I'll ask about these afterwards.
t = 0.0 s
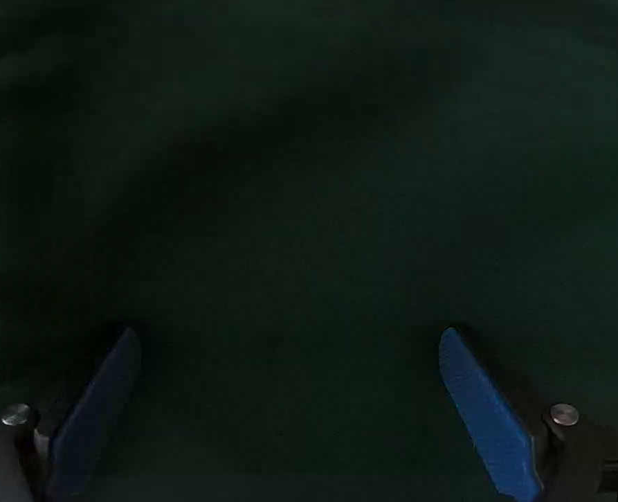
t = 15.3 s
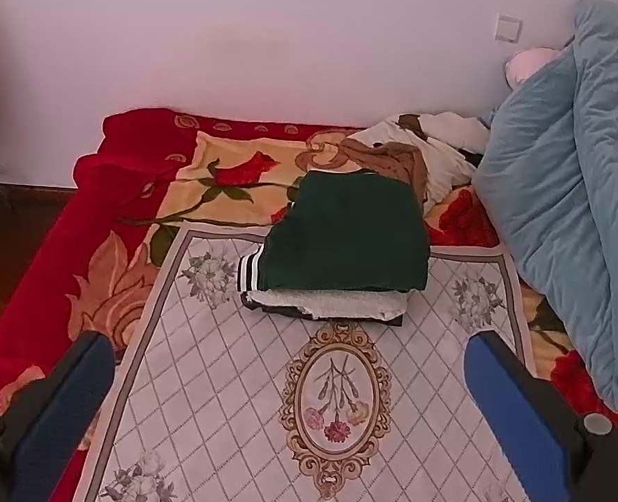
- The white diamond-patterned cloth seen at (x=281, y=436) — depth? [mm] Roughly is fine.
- That's 674 millimeters.
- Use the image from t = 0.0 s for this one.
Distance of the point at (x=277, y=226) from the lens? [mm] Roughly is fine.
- 104 millimeters from the camera.
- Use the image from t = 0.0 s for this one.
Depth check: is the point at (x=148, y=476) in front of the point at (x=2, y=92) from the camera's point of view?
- no
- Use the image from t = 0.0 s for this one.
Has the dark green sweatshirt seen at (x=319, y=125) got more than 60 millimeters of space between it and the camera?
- yes
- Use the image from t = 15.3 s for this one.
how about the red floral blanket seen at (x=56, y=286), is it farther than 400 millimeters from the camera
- yes
